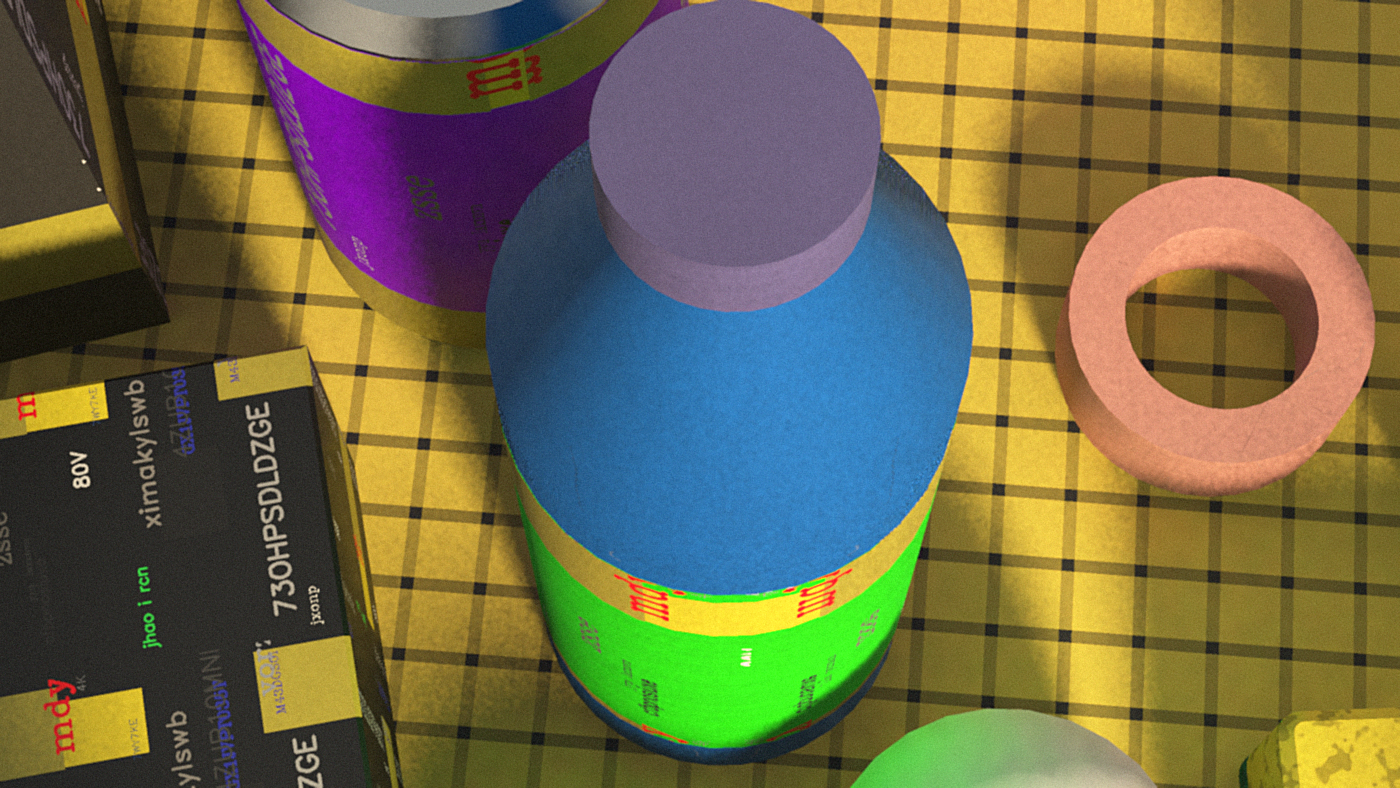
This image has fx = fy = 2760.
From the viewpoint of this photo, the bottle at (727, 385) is 30.6 centimeters away.
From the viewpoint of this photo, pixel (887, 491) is 32.9 centimeters away.
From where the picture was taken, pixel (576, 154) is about 33.7 centimeters away.
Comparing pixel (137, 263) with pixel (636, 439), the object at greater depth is pixel (137, 263).
